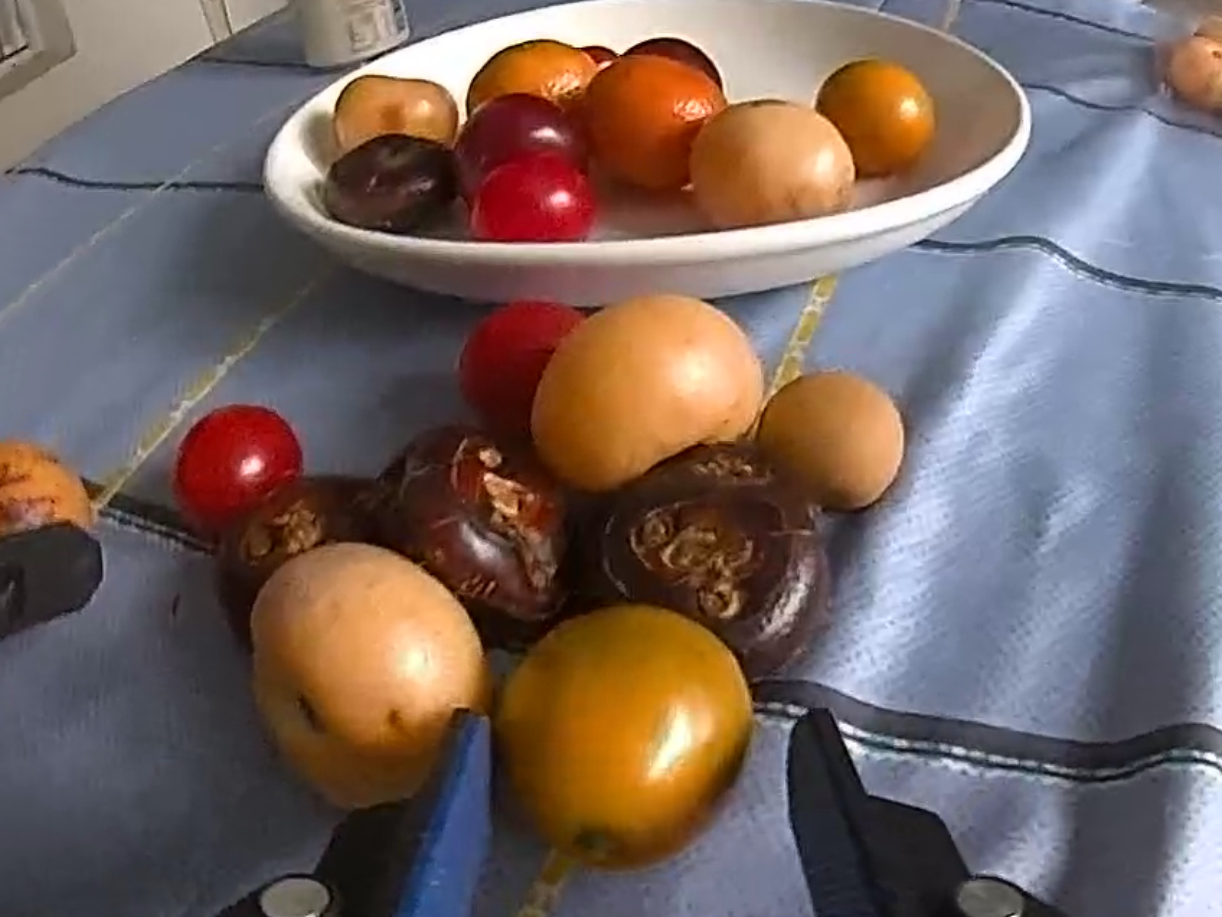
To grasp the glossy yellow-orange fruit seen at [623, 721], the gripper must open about 3.4 cm.
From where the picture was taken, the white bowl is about 34.1 cm away.
